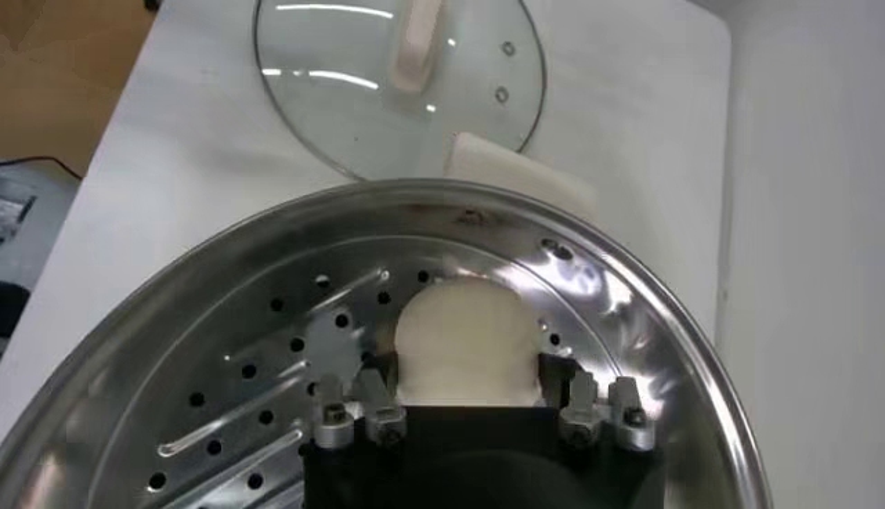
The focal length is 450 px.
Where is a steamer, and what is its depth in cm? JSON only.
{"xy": [665, 360], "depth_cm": 24.1}
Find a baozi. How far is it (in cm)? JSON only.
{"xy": [465, 343], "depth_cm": 22.4}
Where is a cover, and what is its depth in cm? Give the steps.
Pixel: (332, 103)
Edges: (267, 89), (545, 89)
Apparent size = 545 − 267 = 278 px
Real size ≈ 26.6 cm
Distance from the camera = focal length × real size ÷ apparent size = 450 × 26.6 ÷ 278 = 43.1 cm
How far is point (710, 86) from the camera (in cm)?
53.8
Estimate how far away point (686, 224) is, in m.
0.49
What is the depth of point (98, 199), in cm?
34.3
